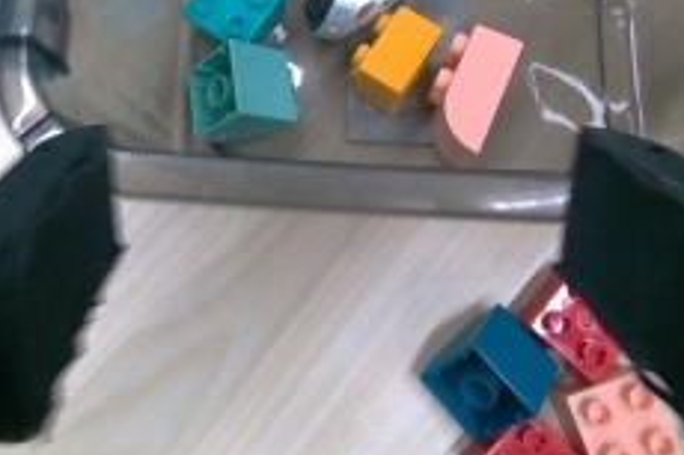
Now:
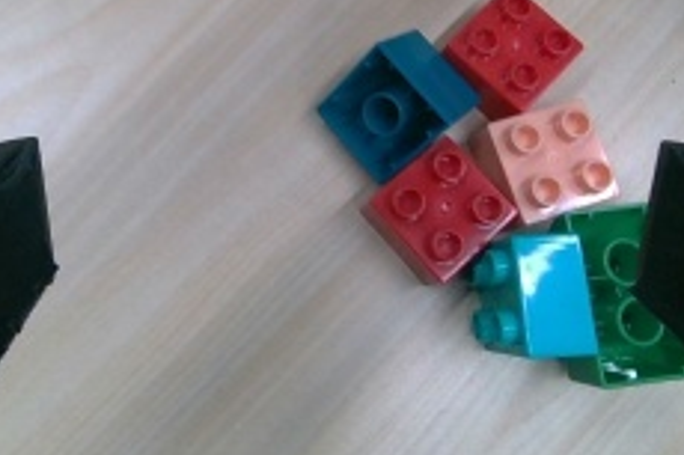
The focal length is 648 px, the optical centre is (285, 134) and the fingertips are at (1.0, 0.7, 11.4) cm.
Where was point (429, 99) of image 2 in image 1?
[516, 391]
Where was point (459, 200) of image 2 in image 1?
out of view
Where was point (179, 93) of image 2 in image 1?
[303, 358]
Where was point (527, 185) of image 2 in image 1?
[603, 454]
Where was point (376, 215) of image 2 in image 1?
out of view
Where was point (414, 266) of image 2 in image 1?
out of view
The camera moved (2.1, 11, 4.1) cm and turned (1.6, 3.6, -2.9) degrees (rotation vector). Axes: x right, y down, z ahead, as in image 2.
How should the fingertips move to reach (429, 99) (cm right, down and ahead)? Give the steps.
In image 1: (516, 391)
Lens distortion: small
Without the rotation = (516, 391) rotated by (-1.6, -3.6, 2.9) degrees = (460, 417)
Shift in y = 417 - 99 = 318 px
Pixels from centre = 417 - 134 = 283 px
Depth = (focal length * move down - pixels from centre * move ahead) / shift = (648 * 11 - 283 * 4.1) / 318 = (7128 - 1160.3) / 318 = 5967.7 / 318 = 18.8 cm
Right of the camera = (x - centre x) * depth / focal length = (429 - 285) * 18.8 / 648 = 4.2 cm
Down from the camera = (y - centre y) * depth / focal length = (99 - 134) * 18.8 / 648 = -1.0 cm
Offset = (right, down, depth) - fingertips = (4.2, -1.0, 18.8) - (1.0, 0.7, 11.4) = (3.2, -1.7, 7.4) cm
Would the fingertips close on that exact spot? no
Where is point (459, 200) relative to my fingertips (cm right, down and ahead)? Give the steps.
In image 1: out of view, so can't triangulate
Estimated depth: about 18.7 cm
Right of the camera = (x - centre x) * depth / focal length = (459 - 285) * 18.7 / 648 = 5.0 cm
Down from the camera = (y - centre y) * depth / focal length = (200 - 134) * 18.7 / 648 = 1.9 cm
Offset = (right, down, depth) - fingertips = (5.0, 1.9, 18.7) - (1.0, 0.7, 11.4) = (4.0, 1.2, 7.3) cm
Would the fingertips close on that exact spot? no
